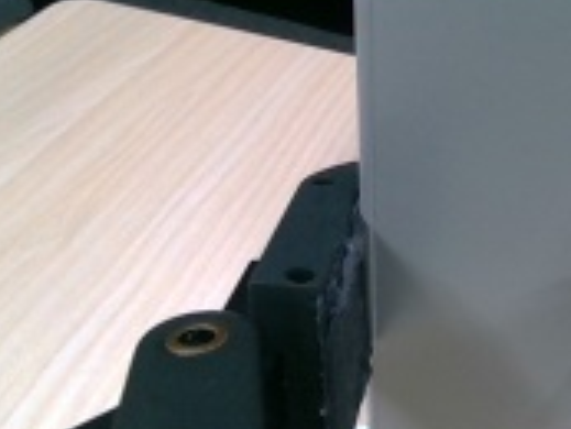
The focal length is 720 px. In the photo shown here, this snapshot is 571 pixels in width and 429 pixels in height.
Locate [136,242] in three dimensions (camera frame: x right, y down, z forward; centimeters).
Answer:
(-7.9, 1.5, 42.6)

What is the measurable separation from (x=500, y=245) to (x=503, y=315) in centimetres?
1.2

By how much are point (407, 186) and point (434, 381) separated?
0.038 m

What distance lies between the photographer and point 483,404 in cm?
11.0

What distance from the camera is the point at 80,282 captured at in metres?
0.411

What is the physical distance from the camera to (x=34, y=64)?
56.5cm

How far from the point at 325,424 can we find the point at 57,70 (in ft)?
1.708

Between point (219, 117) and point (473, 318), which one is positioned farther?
point (219, 117)

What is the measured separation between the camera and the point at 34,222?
1.464ft

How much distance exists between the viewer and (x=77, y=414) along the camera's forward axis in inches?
13.89

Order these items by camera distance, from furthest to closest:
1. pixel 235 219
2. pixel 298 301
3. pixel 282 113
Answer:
pixel 282 113
pixel 235 219
pixel 298 301

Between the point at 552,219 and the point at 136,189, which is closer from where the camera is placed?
the point at 552,219

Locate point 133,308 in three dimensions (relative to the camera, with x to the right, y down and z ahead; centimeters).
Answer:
(-7.4, 4.8, 39.2)

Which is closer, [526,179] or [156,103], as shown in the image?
[526,179]

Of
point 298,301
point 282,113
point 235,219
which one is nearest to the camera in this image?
point 298,301

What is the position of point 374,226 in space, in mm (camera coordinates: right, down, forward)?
(11, 1, 89)

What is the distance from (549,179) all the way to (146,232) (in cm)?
36.6

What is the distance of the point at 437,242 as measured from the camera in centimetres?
8.9

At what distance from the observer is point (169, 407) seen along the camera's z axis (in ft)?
0.215

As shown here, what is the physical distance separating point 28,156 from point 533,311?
44.4cm

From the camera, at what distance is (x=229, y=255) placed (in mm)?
410

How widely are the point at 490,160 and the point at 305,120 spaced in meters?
0.414

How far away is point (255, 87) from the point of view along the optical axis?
522mm
